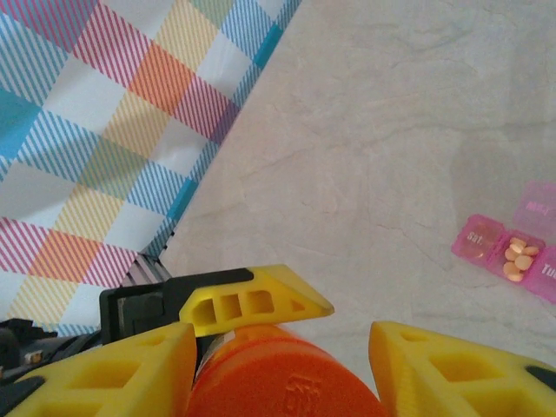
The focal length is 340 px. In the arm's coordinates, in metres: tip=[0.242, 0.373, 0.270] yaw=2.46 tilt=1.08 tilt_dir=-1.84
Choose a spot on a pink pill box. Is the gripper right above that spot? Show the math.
Pink pill box: at (485, 240)
Spot straight below the gripper: (279, 338)
Gap right in the picture ~ 0.038 m
Gap up in the picture ~ 0.093 m
Picture right, in the arm's axes = (cos(yaw), sin(yaw)) = (cos(2.46), sin(2.46)) = (-0.777, 0.630)
Picture up, in the arm's axes = (-sin(yaw), cos(yaw)) = (-0.630, -0.777)
Move = gap right * picture right + gap up * picture up = 0.038 * (-0.777, 0.630) + 0.093 * (-0.630, -0.777) = (-0.088, -0.048) m
Target = tip + move = (0.242, 0.373) + (-0.088, -0.048) = (0.154, 0.325) m
Length of the move = sqrt((-0.088)**2 + (-0.048)**2) = 0.100 m
Lined up (within 0.02 m)? 0.100 >= 0.02, so no
